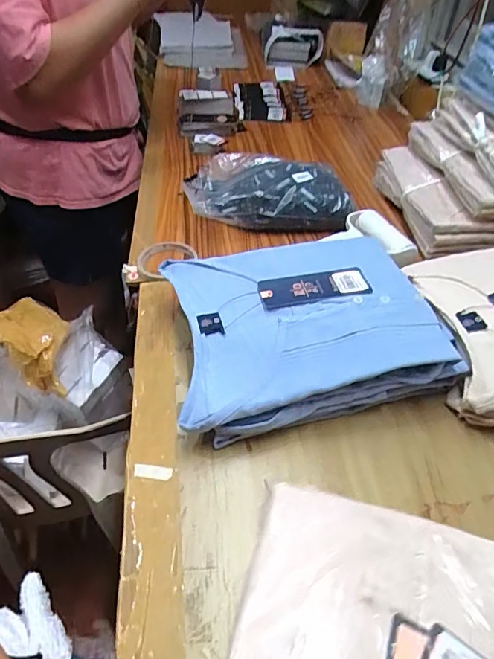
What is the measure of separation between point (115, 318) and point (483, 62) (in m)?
0.925

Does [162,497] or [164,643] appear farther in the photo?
[162,497]

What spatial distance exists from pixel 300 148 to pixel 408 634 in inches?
34.51

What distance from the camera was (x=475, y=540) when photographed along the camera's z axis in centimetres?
38.5

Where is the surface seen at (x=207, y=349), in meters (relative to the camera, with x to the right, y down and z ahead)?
(-0.040, 0.020, 0.472)

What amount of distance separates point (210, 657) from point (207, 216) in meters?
0.547

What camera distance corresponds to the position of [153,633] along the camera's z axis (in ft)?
1.117

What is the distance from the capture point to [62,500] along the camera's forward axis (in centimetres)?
89.7

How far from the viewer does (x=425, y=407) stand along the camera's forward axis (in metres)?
0.495

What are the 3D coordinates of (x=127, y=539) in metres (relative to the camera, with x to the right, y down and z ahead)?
(-0.100, 0.176, 0.389)

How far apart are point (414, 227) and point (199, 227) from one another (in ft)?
1.085

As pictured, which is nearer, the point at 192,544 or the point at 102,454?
the point at 192,544

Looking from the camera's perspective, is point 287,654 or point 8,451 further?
point 8,451

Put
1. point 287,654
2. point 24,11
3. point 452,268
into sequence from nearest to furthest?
point 287,654 < point 452,268 < point 24,11

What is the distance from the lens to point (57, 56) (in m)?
0.691

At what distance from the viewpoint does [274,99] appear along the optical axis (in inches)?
43.92

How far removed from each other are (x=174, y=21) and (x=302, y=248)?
1291 millimetres

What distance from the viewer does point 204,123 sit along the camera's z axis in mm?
962

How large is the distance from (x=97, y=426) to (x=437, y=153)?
64.8 centimetres

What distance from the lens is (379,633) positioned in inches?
12.78

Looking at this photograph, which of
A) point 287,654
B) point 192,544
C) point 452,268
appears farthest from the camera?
point 452,268

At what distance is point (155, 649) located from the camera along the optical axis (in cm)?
33.3

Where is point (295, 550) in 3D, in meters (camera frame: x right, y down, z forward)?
(0.038, 0.173, 0.366)
